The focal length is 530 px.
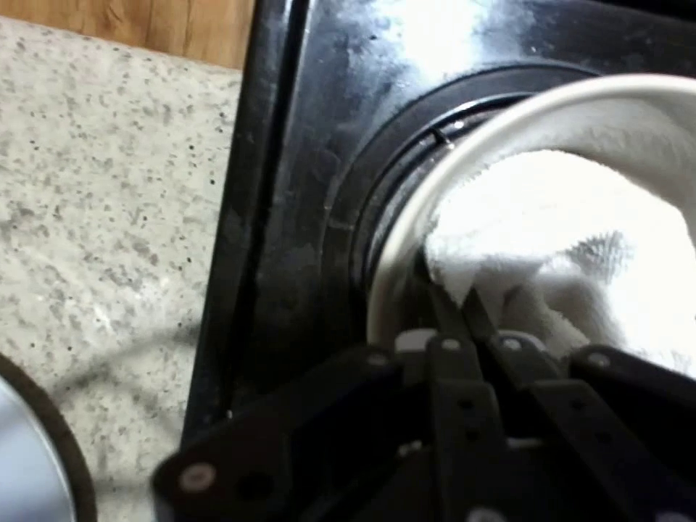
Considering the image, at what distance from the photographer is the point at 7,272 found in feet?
1.012

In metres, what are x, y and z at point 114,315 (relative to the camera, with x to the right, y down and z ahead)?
(-0.135, 0.031, 0.309)

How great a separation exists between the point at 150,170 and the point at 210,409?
132 mm

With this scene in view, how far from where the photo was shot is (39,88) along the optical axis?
11.31 inches

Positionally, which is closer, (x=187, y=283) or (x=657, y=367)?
(x=657, y=367)

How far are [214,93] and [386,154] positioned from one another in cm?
10.4

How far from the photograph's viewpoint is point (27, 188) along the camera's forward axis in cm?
29.8

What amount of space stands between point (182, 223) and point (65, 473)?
15.3 centimetres

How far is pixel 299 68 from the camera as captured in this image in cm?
23.7

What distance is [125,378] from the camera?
0.317 meters

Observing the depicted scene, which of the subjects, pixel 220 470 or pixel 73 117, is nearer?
pixel 220 470

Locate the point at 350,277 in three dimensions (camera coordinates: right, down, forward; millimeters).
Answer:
(1, 8, 256)

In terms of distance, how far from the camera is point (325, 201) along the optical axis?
24.9 cm

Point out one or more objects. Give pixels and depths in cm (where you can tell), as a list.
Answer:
- white towel [558, 225]
- white bowl [638, 86]: 15.4 cm

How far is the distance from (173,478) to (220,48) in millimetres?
1175

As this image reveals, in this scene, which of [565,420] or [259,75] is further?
[259,75]

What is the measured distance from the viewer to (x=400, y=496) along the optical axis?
3.30 inches

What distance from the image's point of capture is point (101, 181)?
0.294 meters
